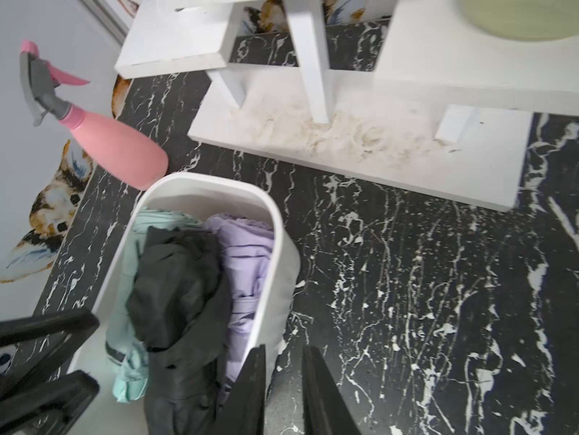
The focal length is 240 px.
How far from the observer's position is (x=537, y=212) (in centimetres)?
26.6

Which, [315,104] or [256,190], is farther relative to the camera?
[315,104]

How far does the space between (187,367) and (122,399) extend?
10.6 centimetres

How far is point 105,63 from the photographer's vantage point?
550mm

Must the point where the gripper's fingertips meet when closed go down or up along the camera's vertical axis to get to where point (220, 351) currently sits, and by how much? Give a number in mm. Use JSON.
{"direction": "down", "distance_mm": 41}

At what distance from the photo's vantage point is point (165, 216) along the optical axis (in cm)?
22.3

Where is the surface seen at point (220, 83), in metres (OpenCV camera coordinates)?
(-0.104, -0.189, 0.368)

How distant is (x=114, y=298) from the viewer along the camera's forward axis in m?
0.229

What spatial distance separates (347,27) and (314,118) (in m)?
0.192

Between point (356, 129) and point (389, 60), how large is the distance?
0.512ft

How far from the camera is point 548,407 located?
0.220 metres

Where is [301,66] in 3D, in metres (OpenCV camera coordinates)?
(0.013, -0.162, 0.282)

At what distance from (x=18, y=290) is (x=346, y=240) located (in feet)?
2.056

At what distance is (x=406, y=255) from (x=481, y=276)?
7.4 centimetres

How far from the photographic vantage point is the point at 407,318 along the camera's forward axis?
26.9 cm

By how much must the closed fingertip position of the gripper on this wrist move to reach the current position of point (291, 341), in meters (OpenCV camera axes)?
(0.004, 0.088, 0.199)

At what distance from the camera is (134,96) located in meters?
0.525

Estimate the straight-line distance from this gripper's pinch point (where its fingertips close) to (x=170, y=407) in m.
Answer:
0.135

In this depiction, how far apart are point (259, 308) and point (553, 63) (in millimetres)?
237

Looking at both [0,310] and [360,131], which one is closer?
[360,131]

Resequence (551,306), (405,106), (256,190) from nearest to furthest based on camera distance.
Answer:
(256,190), (551,306), (405,106)

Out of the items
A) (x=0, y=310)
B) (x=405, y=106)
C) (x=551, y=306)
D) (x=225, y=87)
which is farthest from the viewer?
(x=0, y=310)

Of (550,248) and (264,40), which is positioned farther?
(264,40)

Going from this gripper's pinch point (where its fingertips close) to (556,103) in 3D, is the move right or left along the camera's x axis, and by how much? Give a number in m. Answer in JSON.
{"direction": "right", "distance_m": 0.162}

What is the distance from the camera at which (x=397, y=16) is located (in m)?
0.194

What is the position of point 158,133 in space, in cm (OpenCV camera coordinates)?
(-25.4, -15.1, 46.9)

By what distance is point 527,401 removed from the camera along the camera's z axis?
225 mm
